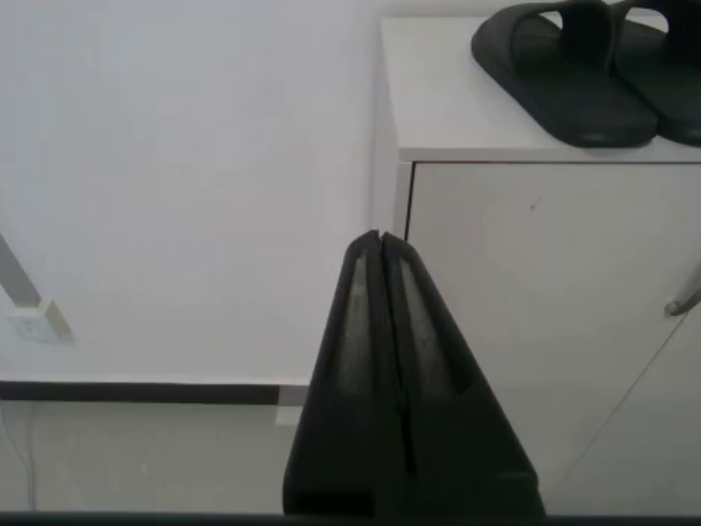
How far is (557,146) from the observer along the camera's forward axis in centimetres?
24.9

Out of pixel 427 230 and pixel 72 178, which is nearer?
pixel 427 230

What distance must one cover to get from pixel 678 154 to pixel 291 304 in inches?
20.41

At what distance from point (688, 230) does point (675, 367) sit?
6.43 inches

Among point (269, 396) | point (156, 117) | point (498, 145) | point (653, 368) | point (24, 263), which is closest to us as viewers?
point (498, 145)

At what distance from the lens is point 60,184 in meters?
0.546

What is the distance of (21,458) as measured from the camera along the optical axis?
0.777 metres

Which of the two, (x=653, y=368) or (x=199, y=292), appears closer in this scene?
(x=653, y=368)

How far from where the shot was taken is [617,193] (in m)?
0.270

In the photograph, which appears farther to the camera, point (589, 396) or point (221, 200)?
point (221, 200)

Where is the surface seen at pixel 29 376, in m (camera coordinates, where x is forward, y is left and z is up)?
(0.799, 0.557, -0.196)

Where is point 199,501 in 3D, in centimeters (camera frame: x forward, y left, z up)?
(73.8, 24.1, -37.9)

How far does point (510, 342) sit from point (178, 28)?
407 mm

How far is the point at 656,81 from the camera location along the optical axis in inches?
11.31

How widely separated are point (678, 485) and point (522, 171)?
54.2 centimetres

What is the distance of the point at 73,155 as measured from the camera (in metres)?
0.523

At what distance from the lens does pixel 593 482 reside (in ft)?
1.851

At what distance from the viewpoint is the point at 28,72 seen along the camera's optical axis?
0.462 metres

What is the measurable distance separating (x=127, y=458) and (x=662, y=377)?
78.2 cm

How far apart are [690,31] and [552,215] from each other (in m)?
0.169

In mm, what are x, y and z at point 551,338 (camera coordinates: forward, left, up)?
(361, -152, -57)

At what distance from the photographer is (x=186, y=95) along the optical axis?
48.2 cm

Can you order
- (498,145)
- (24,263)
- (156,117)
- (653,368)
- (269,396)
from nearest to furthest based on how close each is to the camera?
(498,145)
(653,368)
(156,117)
(24,263)
(269,396)
